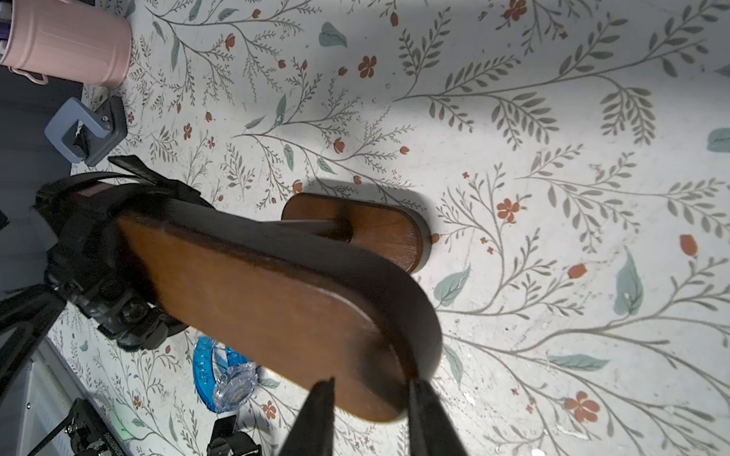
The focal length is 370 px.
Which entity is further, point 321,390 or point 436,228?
point 436,228

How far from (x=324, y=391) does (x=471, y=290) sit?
16.9 centimetres

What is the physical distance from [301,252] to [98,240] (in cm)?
10.5

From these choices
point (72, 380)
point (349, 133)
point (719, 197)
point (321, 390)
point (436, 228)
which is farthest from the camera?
point (72, 380)

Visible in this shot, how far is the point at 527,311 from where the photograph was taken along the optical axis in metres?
0.22

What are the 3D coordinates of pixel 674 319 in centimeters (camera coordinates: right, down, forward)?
(15.4, 4.2, 18.6)

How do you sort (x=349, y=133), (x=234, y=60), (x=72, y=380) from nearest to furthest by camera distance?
(x=349, y=133) → (x=234, y=60) → (x=72, y=380)

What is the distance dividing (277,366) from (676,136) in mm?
209

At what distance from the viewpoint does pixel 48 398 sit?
0.63 metres

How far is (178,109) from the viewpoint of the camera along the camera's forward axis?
412 mm

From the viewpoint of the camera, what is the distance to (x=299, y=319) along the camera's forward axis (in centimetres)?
11.0

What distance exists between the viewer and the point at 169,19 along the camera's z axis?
416 mm

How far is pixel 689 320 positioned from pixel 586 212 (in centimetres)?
6.5

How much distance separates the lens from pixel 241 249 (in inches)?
4.66

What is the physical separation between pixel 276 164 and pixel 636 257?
0.888 feet

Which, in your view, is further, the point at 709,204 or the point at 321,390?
the point at 709,204

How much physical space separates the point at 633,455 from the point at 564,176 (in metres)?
0.14

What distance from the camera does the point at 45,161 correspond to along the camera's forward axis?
602mm

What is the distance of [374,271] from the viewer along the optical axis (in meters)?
0.10

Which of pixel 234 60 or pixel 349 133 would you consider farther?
pixel 234 60

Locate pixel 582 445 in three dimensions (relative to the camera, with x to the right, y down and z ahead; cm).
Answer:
(12.0, 11.0, 21.3)

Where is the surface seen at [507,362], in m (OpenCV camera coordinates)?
(0.087, 0.075, 0.232)

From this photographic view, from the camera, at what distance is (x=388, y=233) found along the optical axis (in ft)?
0.83
